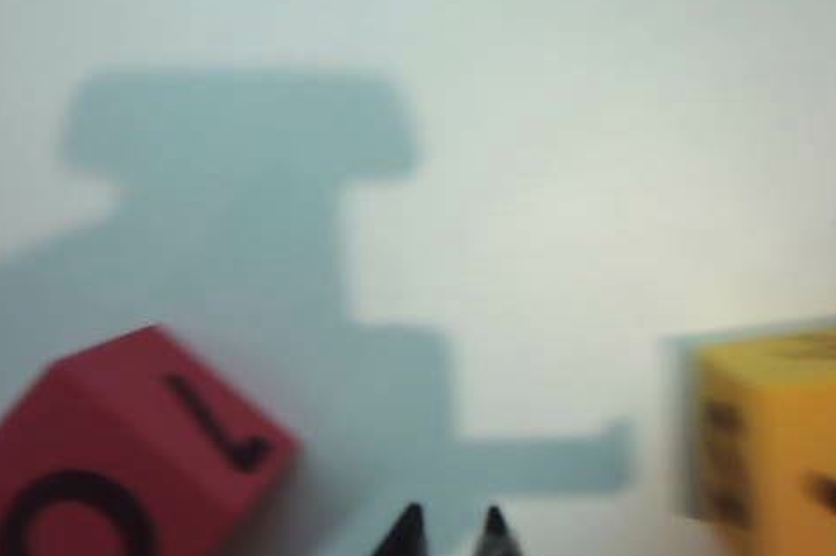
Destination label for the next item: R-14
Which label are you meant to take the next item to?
R-14

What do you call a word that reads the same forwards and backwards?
A palindrome

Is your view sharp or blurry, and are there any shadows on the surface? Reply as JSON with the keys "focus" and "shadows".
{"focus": "blurry", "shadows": true}

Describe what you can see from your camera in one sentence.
A red block and a yellow block, both with dark markings, sit at either side of a pale surface with a large bluish-grey shadow across it, and two dark gripper tips show at the bottom edge.

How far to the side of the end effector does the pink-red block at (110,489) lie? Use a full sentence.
Lining my fingers up with the pink-red block at (110,489) takes a sideways move of 76 millimeters left.

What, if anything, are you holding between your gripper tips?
Nothing visible

